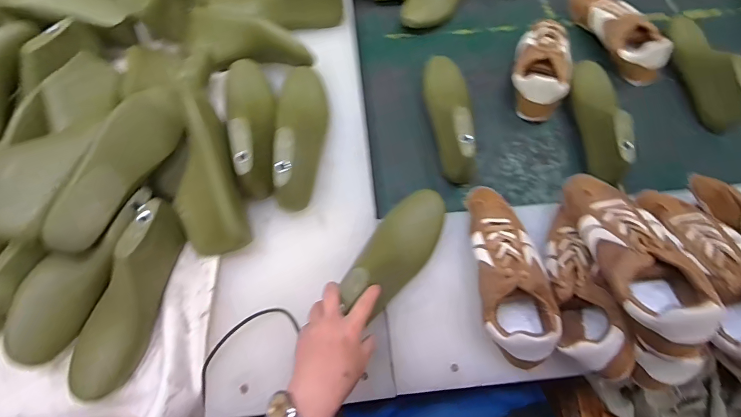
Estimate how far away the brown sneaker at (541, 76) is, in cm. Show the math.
Edges: (549, 19), (535, 122)
Real span parallel to the image plane ≈ 19.2 cm
Span in pixels = √((549 − 535)² + (122 − 19)²) = 104 px
Focal length ≈ 390 px
Distance from the camera = focal length × real span / span in pixels = 390 × 19.2 / 104 = 72.0 cm
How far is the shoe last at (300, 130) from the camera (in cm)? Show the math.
Edges: (307, 66), (292, 211)
Real span parallel to the image plane ≈ 23.0 cm
Span in pixels = √((307 − 292)² + (211 − 66)²) = 146 px
Distance from the camera = focal length × real span / span in pixels = 390 × 23.0 / 146 = 61.4 cm
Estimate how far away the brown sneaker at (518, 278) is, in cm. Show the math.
Edges: (476, 186), (537, 365)
Real span parallel to the image plane ≈ 25.5 cm
Span in pixels = √((537 − 476)² + (365 − 186)²) = 189 px
Distance from the camera = focal length × real span / span in pixels = 390 × 25.5 / 189 = 52.6 cm
